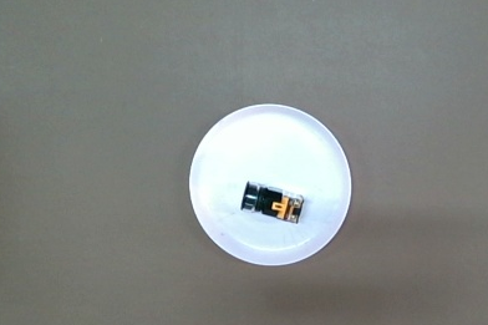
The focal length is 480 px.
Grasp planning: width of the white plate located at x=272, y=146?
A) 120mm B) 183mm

B

